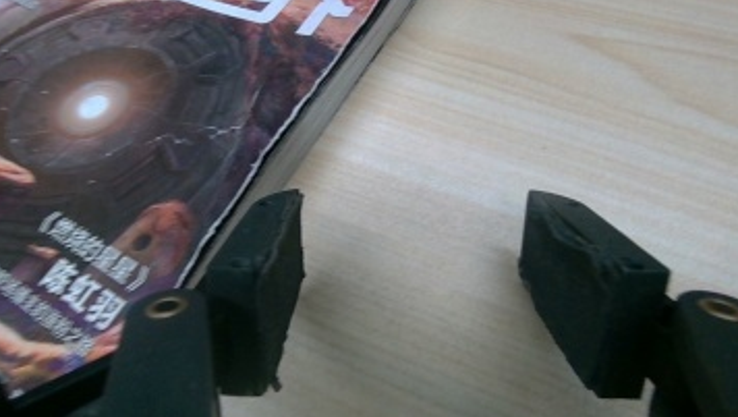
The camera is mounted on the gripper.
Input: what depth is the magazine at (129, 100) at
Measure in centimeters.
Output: Roughly 15.0 centimeters.
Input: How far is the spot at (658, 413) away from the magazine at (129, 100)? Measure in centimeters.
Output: Roughly 16.3 centimeters.
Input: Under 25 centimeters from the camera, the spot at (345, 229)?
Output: Yes.
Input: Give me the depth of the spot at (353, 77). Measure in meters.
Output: Roughly 0.145 meters.
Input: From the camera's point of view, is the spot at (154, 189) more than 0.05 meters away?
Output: Yes.
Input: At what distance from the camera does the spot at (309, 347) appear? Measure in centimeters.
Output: Roughly 11.0 centimeters.
